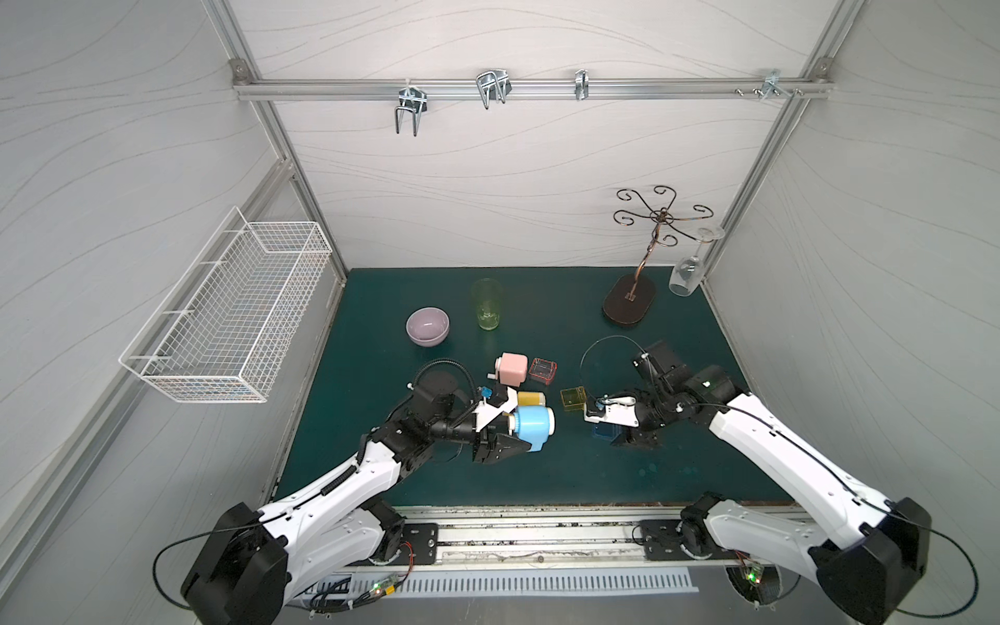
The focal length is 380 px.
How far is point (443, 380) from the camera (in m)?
0.637
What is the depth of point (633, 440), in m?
0.655
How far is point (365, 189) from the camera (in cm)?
105.4
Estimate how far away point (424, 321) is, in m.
1.038
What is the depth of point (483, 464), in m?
0.683
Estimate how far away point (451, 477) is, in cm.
85.2
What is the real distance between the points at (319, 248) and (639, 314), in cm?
84.6
